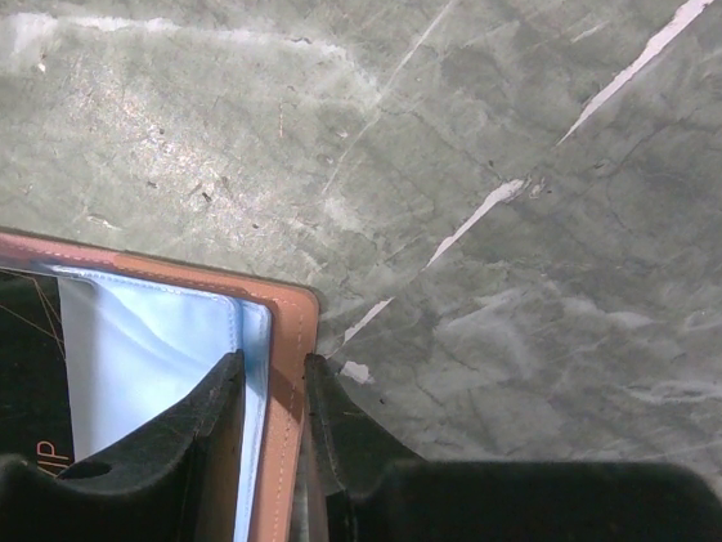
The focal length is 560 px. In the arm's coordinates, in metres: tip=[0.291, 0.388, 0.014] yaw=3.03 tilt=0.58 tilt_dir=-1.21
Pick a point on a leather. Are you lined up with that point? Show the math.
Leather: at (291, 304)
Where the gripper would land: (279, 357)
Error right in the image ≈ 0.004 m
Error up in the image ≈ 0.016 m
Image right, in the arm's axes = (cos(yaw), sin(yaw)) = (cos(3.03), sin(3.03)) = (-0.994, 0.111)
Image up, in the arm's axes = (-sin(yaw), cos(yaw)) = (-0.111, -0.994)
Move = error right · image right + error up · image up = 0.004 · (-0.994, 0.111) + 0.016 · (-0.111, -0.994) = (-0.006, -0.015) m
New position = tip + move = (0.291, 0.388) + (-0.006, -0.015) = (0.285, 0.373) m
Distance to move = √((-0.006)² + (-0.015)²) = 0.016 m
Lined up (within 0.02 m)? 0.016 < 0.02, so yes
